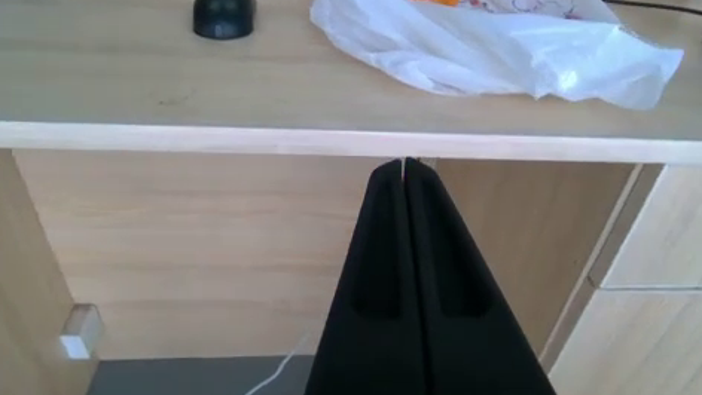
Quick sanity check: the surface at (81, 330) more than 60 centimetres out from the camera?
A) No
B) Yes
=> B
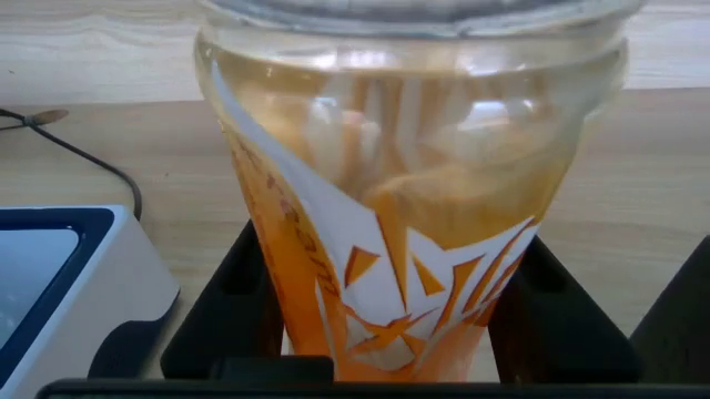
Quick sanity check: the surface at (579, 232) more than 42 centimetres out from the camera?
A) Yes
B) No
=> B
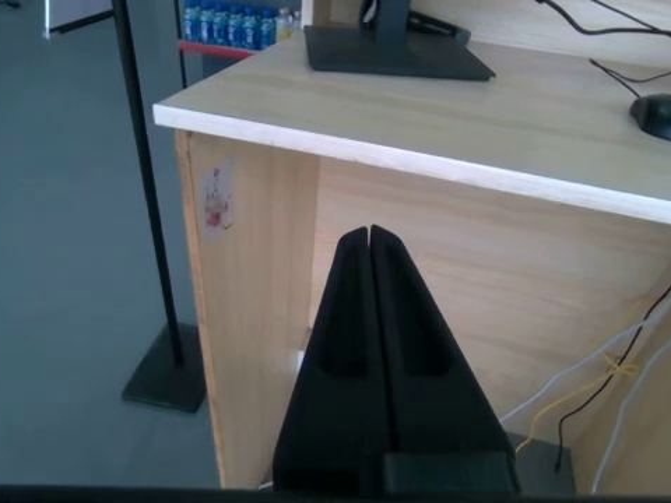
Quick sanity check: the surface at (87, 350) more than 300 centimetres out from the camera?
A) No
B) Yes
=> A
